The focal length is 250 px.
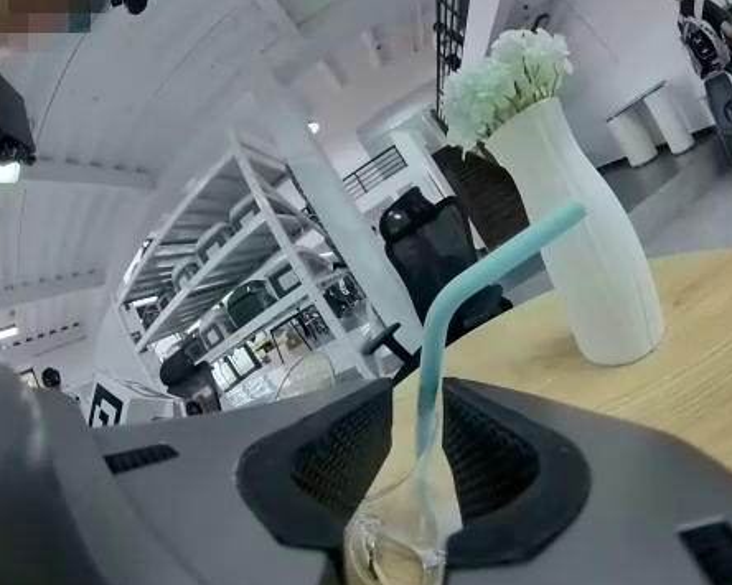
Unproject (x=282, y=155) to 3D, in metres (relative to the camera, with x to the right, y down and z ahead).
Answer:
(-0.621, -0.947, 1.595)

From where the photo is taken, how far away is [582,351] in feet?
0.641

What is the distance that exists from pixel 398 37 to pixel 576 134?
496.4 centimetres

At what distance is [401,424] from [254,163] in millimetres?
1590

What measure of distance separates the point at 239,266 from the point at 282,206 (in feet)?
1.883

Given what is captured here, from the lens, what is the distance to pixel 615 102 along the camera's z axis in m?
1.616

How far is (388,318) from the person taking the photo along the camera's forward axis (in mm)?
1641

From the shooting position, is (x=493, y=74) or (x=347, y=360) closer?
(x=493, y=74)

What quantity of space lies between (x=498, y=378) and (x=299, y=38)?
2.417 metres

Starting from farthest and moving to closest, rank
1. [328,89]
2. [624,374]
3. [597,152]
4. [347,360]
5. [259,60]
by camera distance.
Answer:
[328,89] → [597,152] → [259,60] → [347,360] → [624,374]

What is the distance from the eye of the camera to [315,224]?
1.625 metres

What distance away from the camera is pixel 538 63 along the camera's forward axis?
105mm

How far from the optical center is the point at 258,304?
5.046ft

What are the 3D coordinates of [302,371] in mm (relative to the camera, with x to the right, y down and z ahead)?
(-337, 416, 1307)

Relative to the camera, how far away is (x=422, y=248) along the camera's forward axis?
1157 millimetres

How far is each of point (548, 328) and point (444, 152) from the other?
6529 millimetres

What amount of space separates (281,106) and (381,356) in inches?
74.10

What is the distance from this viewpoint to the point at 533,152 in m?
0.145

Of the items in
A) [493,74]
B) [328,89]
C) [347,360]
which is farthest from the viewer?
[328,89]

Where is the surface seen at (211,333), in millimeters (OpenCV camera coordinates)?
(-1077, 302, 1658)

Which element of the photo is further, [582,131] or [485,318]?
[582,131]

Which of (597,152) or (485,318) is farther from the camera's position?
(597,152)

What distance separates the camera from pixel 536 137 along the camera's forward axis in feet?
0.451
